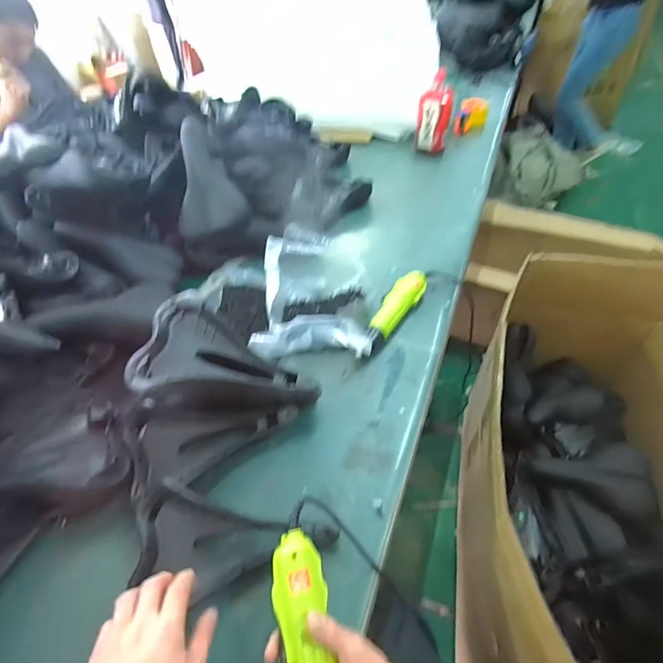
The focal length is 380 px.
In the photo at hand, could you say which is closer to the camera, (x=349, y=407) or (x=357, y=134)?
(x=349, y=407)

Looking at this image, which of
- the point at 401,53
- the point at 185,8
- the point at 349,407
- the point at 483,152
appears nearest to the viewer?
the point at 349,407

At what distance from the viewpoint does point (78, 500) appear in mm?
487

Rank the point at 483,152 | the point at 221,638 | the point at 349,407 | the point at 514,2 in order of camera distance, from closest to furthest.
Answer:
the point at 221,638, the point at 349,407, the point at 483,152, the point at 514,2

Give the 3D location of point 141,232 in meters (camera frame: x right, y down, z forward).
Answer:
(-0.452, -0.235, 0.905)

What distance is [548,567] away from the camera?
751 mm

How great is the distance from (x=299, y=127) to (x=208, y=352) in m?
0.840

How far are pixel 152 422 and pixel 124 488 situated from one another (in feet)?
0.303

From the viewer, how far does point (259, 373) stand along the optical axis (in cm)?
56.0

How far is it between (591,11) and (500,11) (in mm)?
544

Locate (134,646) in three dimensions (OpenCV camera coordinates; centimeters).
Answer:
(-16.9, 27.0, 32.6)

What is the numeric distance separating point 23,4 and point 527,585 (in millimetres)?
2194

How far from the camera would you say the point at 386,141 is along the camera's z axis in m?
1.301

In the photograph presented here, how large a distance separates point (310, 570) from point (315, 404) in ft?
0.878

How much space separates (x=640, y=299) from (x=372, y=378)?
89.8cm

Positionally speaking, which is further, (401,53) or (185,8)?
(185,8)

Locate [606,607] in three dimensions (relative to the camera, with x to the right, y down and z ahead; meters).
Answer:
(0.534, 0.536, 0.739)

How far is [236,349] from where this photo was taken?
1.851 ft

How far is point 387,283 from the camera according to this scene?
811mm

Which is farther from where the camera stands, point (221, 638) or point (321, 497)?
point (321, 497)

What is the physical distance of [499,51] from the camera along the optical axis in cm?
167.4

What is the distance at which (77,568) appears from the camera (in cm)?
49.8

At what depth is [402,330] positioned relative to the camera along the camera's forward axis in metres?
0.734
